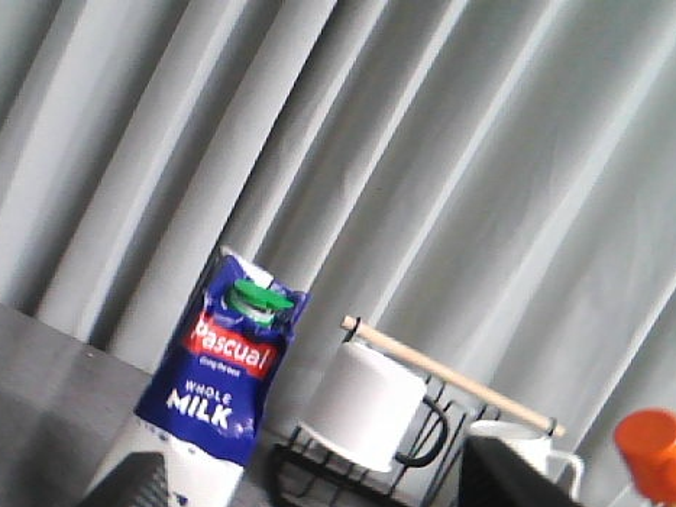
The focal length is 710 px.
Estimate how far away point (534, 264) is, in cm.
83.5
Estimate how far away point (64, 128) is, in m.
0.735
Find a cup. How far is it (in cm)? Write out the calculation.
Pixel: (533, 445)
Edges: (483, 420), (581, 479)
Apparent span = √((581 − 483)² + (479 − 420)²) = 114 px
Real span ≈ 10.2 cm
Distance from the camera = focal length × real span ÷ apparent span = 710 × 10.2 ÷ 114 = 63.5 cm
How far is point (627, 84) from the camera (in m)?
0.783
